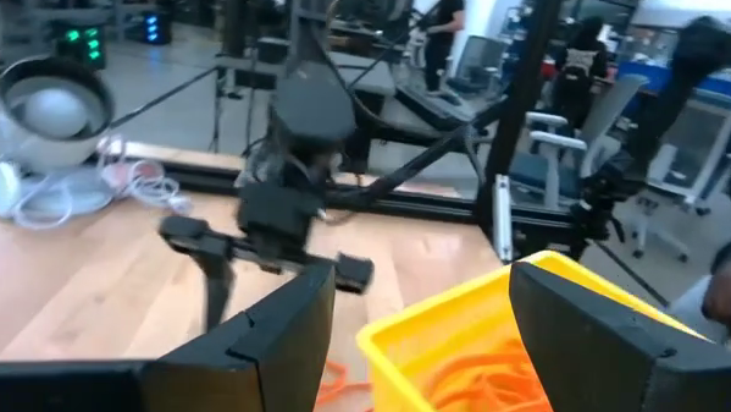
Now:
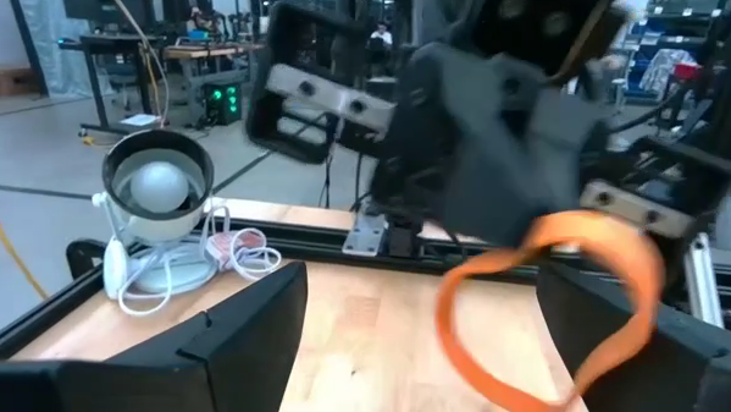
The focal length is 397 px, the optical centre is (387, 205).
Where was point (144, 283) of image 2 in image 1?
[39, 203]
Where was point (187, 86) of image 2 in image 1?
[29, 20]
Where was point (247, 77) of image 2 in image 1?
[111, 20]
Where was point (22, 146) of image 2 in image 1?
out of view
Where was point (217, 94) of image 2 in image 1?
[73, 35]
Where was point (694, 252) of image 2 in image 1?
[499, 190]
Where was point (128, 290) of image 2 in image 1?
[21, 210]
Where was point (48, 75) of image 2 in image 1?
out of view
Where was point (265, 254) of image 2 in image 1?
[162, 184]
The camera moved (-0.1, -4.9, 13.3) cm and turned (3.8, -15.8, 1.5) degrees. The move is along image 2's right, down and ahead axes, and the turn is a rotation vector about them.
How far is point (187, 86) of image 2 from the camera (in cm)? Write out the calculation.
In image 1: (29, 20)
Lens distortion: small
With the camera's turn undone = (29, 20) rotated by (-3.8, 15.8, -1.5) degrees = (194, 86)
Shift in x = 194 − 187 = 7 px, too small to triangulate
Depth by eye ≈ 426.2 cm
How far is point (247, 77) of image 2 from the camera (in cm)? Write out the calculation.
In image 1: (111, 20)
Lens distortion: small
With the camera's turn undone = (111, 20) rotated by (-3.8, 15.8, -1.5) degrees = (251, 78)
Shift in x = 251 − 247 = 4 px, too small to triangulate
Depth by eye ≈ 510.5 cm
